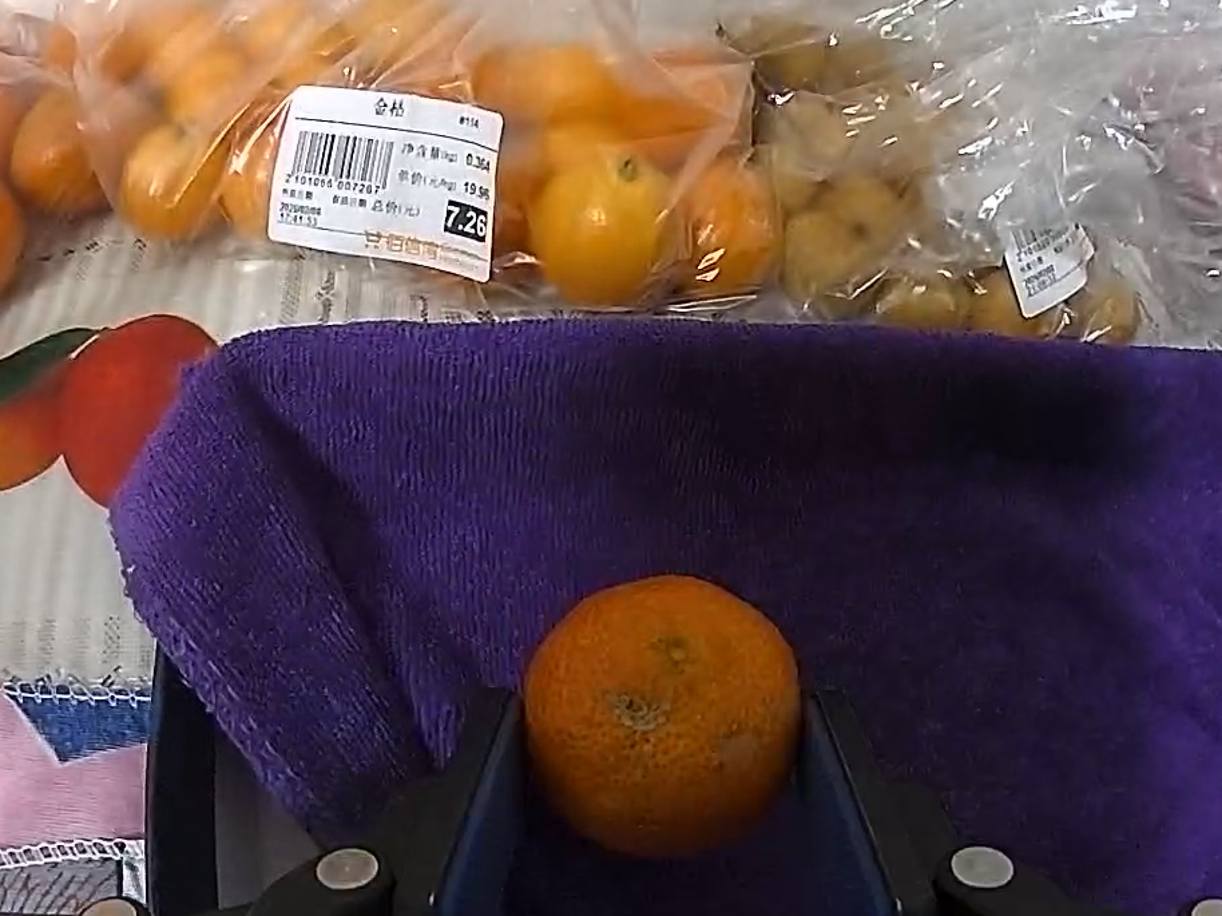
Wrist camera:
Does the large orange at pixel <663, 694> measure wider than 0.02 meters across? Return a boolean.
True
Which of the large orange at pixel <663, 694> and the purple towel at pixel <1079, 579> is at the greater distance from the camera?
purple towel
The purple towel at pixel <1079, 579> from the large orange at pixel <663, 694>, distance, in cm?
11.1
